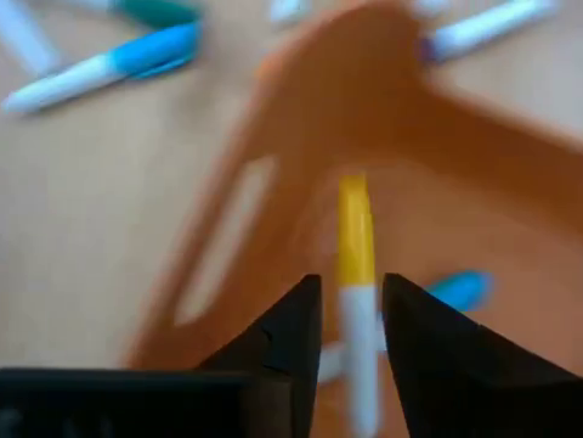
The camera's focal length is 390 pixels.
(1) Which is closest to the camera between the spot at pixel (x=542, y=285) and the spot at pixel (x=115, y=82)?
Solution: The spot at pixel (x=542, y=285)
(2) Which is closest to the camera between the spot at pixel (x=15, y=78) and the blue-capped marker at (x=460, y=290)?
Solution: The blue-capped marker at (x=460, y=290)
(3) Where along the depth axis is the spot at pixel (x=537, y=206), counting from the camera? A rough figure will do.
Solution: 17 centimeters
